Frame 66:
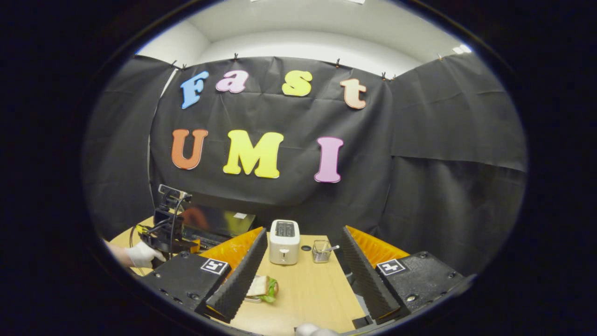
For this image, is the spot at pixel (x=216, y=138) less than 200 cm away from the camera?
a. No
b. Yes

b

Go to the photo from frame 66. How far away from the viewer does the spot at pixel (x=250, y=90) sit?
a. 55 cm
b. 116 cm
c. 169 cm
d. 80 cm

d

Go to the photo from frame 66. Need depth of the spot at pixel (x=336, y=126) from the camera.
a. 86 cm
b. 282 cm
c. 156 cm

a

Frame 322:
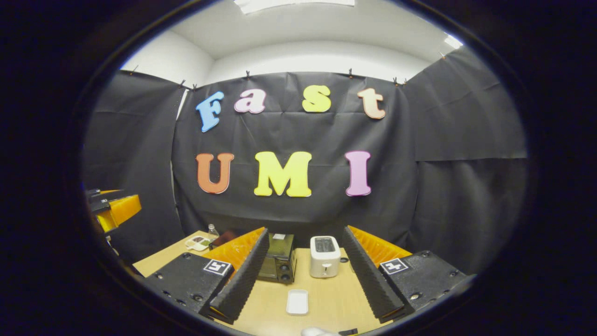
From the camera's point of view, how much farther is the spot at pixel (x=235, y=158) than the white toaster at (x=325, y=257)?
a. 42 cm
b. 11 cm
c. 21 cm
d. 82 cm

a

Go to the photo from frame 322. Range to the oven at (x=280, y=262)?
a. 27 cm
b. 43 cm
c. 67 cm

b

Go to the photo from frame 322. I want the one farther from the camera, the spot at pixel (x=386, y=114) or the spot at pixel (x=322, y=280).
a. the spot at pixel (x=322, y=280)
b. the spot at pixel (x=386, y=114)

b

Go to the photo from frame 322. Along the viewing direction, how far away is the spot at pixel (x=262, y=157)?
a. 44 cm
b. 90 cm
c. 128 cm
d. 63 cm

b

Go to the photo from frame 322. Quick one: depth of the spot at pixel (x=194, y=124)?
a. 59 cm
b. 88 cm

b

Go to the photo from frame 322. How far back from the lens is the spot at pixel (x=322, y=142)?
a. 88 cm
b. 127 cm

a

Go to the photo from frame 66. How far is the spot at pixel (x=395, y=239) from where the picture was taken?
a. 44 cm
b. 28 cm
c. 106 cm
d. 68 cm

d

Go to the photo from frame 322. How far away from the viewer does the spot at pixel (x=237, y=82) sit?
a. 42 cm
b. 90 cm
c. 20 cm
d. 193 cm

b

